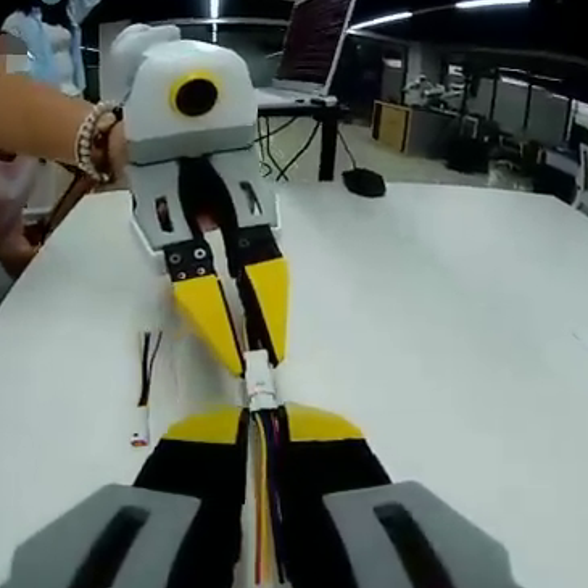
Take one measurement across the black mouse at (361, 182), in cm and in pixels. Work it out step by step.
Physical size ≈ 7.0 cm
Edges: (343, 182), (384, 182)
Size in the image = 384 − 343 = 41 px
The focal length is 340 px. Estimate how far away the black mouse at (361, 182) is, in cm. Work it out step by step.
Depth = focal length × physical size / size in the image = 340 × 7.0 / 41 = 58.0 cm
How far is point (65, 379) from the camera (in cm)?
20.3
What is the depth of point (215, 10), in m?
4.77
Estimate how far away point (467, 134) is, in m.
4.05
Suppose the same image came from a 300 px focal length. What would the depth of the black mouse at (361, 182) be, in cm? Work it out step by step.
Depth = focal length × physical size / size in the image = 300 × 7.0 / 41 = 51.2 cm
